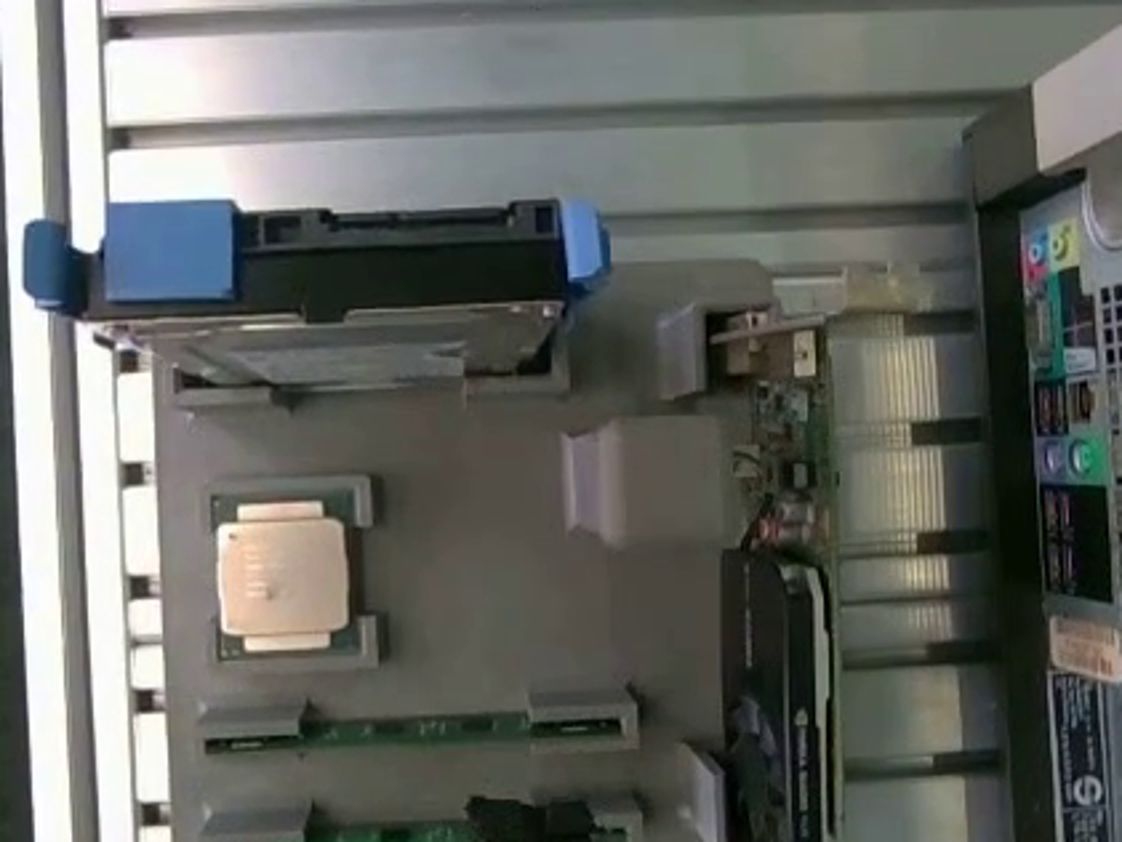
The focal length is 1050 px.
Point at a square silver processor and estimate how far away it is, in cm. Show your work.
Pixel: (283, 582)
Opposite edges: (283, 504), (283, 651)
Size in the image = 651 − 504 = 147 px
Real size ≈ 4.9 cm
Depth = focal length × real size / size in the image = 1050 × 4.9 / 147 = 35.0 cm
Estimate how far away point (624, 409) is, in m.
0.366
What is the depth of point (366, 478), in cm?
35.2
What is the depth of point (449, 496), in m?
0.363
